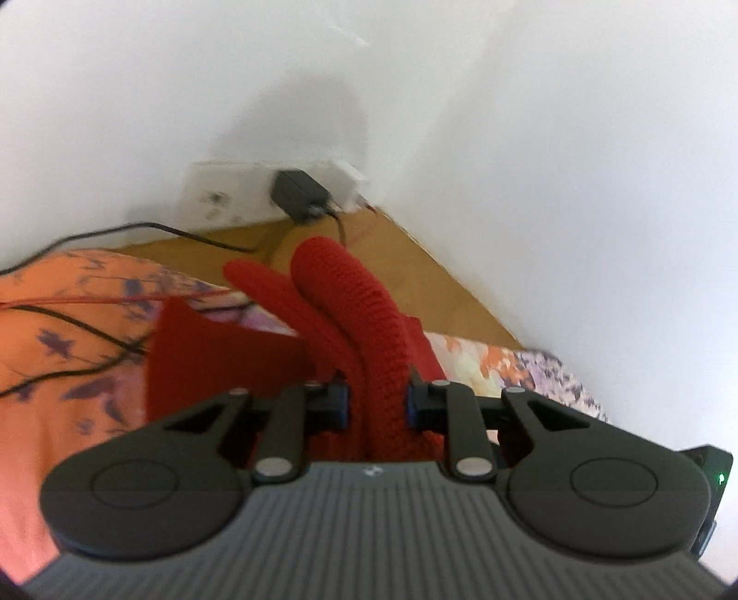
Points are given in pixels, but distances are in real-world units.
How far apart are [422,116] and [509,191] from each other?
19.9 cm

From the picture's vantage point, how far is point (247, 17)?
21.9 cm

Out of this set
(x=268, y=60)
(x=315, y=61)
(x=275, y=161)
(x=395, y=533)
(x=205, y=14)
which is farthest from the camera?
(x=275, y=161)

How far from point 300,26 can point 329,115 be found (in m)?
0.142

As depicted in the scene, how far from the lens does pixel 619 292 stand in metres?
0.467

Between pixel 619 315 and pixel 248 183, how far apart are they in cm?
60.1

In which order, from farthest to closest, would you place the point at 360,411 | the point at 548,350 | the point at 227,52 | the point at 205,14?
1. the point at 548,350
2. the point at 227,52
3. the point at 205,14
4. the point at 360,411

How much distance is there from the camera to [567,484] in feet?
0.162

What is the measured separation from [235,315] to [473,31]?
55.0cm

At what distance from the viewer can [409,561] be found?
0.125 ft

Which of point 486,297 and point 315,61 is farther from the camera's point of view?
point 486,297

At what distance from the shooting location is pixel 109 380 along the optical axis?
20.1 cm

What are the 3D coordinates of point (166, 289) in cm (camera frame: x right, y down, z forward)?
(-19.2, 0.2, 27.8)

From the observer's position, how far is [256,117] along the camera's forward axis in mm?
324

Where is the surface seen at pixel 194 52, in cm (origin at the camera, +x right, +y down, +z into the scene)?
(-15.3, -20.0, 21.3)

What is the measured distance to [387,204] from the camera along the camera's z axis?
26.78 inches

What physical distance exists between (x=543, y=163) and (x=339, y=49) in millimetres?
368

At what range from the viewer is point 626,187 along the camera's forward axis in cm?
42.2

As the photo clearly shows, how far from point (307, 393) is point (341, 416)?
12mm

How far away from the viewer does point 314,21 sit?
0.880 ft

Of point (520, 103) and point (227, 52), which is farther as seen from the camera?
point (520, 103)

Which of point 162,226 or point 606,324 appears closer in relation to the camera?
point 162,226

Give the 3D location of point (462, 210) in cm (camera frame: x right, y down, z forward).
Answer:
(16.1, -13.9, 59.9)
